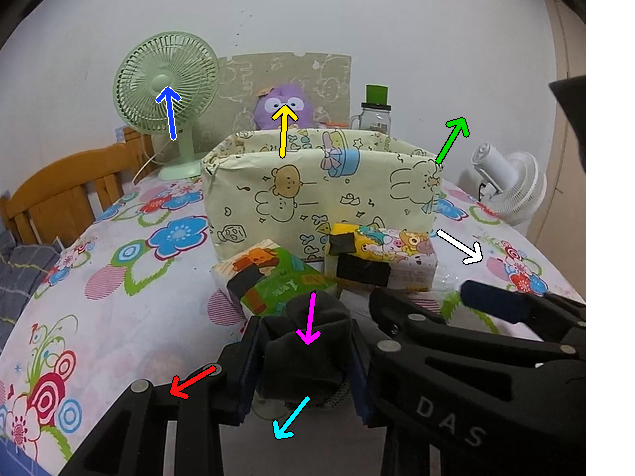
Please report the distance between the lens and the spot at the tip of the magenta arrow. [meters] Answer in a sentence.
It's roughly 0.084 m from the lens.
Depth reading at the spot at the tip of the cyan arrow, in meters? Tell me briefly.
Maybe 0.095 m.
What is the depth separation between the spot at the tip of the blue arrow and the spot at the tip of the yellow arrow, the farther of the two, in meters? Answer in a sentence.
It's 0.166 m farther away.
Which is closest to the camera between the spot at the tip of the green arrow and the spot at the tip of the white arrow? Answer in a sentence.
It looks like the spot at the tip of the white arrow is nearer.
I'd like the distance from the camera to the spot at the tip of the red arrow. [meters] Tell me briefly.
0.062 m, roughly.
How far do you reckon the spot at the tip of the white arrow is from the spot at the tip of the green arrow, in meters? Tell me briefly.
0.695 m
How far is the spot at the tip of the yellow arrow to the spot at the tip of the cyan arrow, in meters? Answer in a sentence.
It's about 0.577 m.
